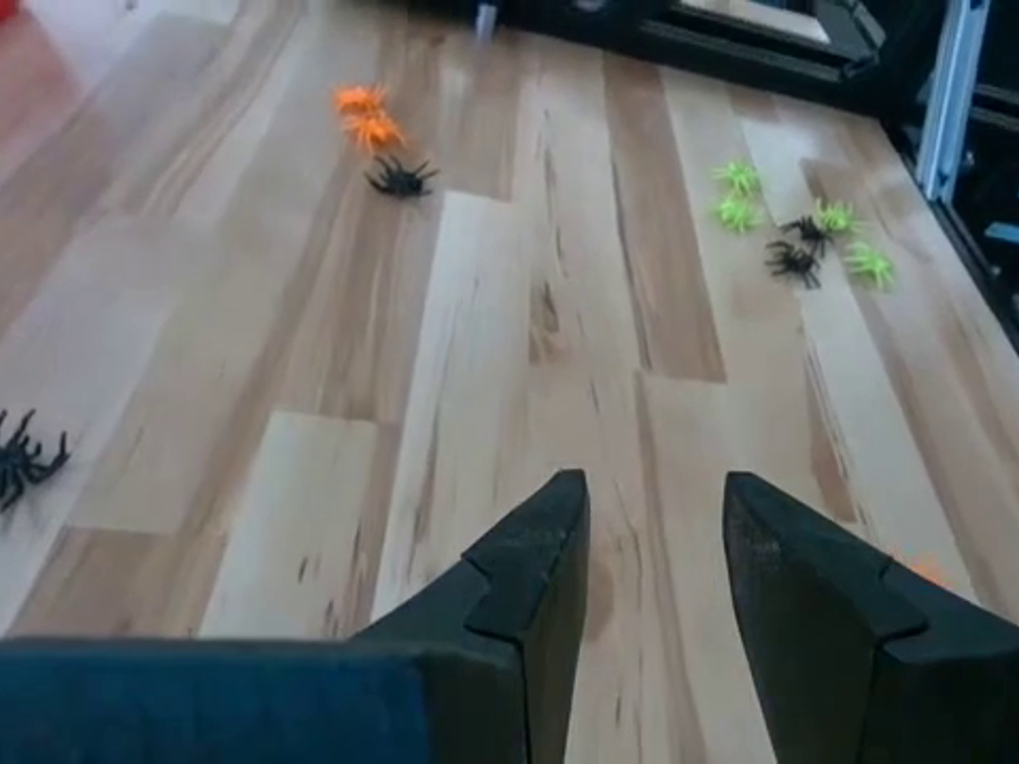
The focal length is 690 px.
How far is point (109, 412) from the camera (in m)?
0.218
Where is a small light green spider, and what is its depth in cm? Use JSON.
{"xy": [867, 264], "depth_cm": 39.4}
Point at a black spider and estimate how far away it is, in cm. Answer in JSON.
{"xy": [5, 467], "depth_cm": 19.8}
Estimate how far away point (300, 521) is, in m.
0.213
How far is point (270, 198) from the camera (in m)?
0.302
